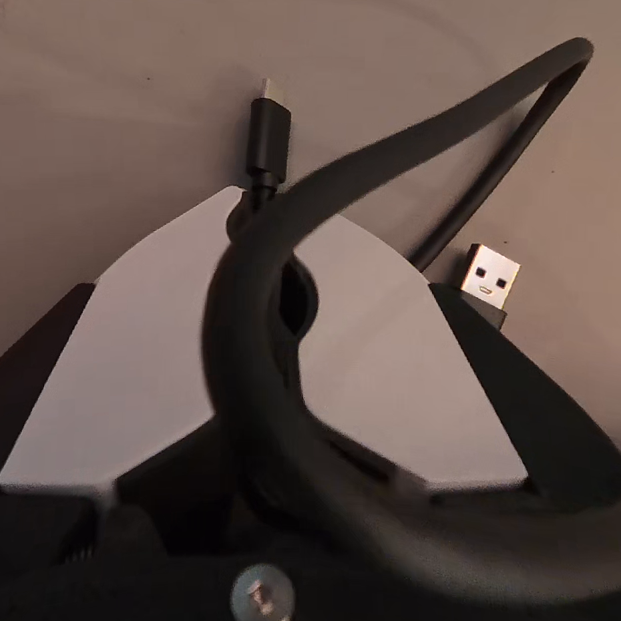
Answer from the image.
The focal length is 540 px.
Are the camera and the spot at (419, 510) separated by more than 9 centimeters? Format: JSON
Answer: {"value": false}
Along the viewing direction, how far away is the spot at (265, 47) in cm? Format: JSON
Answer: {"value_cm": 14.5}
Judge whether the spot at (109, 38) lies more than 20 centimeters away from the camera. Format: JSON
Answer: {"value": false}
